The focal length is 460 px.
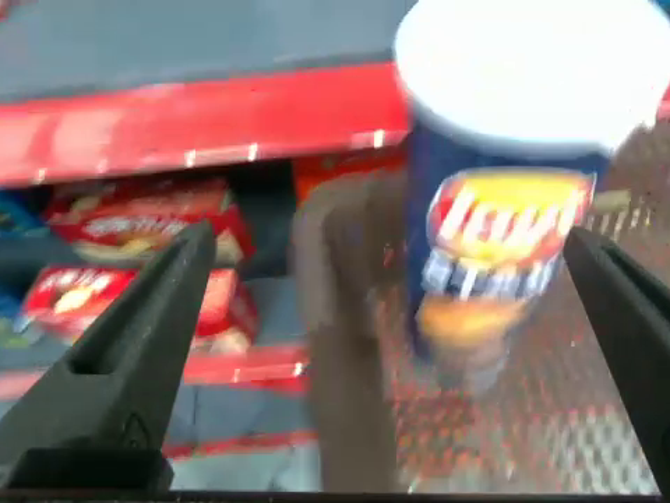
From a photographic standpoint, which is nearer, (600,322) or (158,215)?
(600,322)

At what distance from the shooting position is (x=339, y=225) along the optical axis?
11.17 inches

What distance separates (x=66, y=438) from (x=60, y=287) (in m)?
0.563

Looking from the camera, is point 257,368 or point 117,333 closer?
point 117,333

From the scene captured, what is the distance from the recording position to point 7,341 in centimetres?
60.9

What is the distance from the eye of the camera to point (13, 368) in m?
0.610

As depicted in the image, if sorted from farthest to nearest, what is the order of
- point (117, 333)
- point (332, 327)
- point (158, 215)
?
point (158, 215) > point (332, 327) > point (117, 333)

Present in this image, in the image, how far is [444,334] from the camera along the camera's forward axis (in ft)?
0.832

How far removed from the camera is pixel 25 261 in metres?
0.678

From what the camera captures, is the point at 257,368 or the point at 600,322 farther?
the point at 257,368

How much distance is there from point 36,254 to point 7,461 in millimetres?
724

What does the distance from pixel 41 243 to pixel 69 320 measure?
214 mm

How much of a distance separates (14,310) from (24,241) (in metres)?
0.146

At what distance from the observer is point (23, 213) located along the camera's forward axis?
2.192 feet

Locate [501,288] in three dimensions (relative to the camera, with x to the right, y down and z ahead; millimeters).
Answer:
(76, 17, 203)

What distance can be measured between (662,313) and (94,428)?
0.105 m

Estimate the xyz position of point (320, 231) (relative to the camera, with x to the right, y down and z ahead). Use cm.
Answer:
(-0.8, -1.2, 26.9)

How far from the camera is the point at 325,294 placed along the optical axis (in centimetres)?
25.2

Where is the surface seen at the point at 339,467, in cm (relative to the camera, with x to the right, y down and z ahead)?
(0.3, 10.2, 21.7)

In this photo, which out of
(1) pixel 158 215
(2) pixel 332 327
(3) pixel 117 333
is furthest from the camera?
(1) pixel 158 215

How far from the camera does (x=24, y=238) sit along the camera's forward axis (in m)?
0.697

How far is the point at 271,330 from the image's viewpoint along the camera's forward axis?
2.133ft

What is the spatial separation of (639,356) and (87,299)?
569mm
